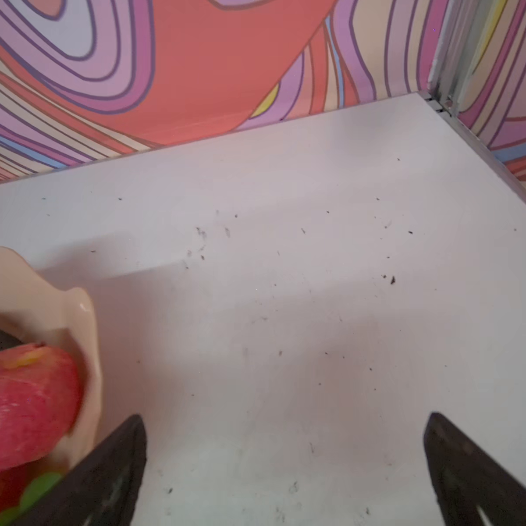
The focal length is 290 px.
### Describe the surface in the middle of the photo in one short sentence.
It is a flat white surface scattered with small dark specks and marks.

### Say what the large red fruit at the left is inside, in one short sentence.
The red fruit is inside a cream-coloured bowl.

### how far do I still have to push forward to be even with the spot at pixel (8, 406)
No need to be exact.
4 cm

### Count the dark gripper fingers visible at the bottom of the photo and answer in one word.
Two

